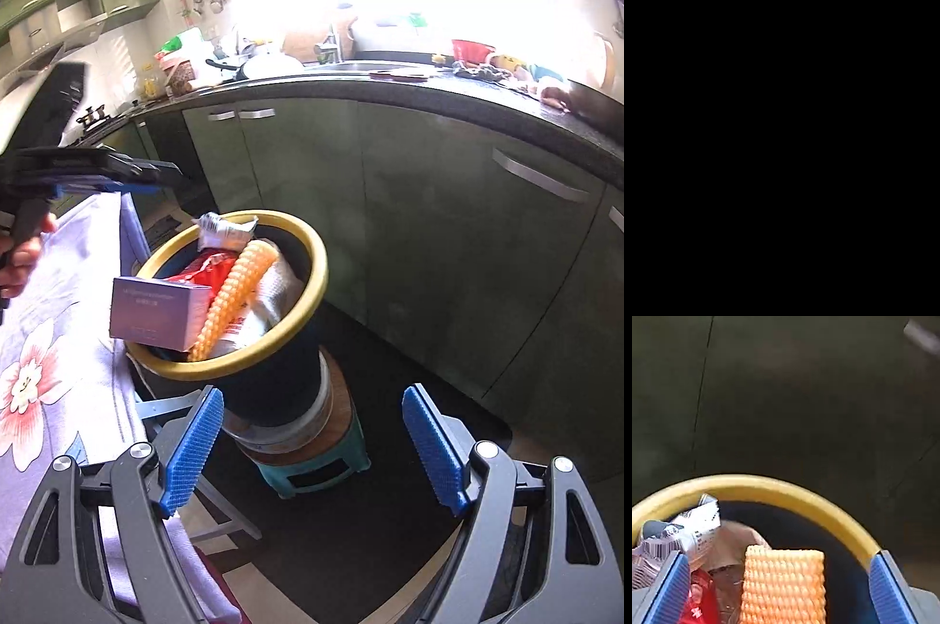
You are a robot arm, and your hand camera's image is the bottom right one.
[INFO] pixel <883, 355> distance from viewpoint (cm): 46.7
[INFO] est. distance pixel <928, 362> to pixel <933, 441> (cm): 17.8
[INFO] pixel <928, 362> distance from lens (cm): 46.8
[INFO] pixel <851, 614> camera distance (cm): 28.5
[INFO] measured distance pixel <851, 614> to pixel <920, 490> (cm): 50.2
[INFO] range to pixel <783, 612> (cm): 22.9
[INFO] lens-to-pixel <920, 490> distance (cm): 72.5
[INFO] distance between pixel <883, 355> and pixel <740, 605> (cm): 37.0
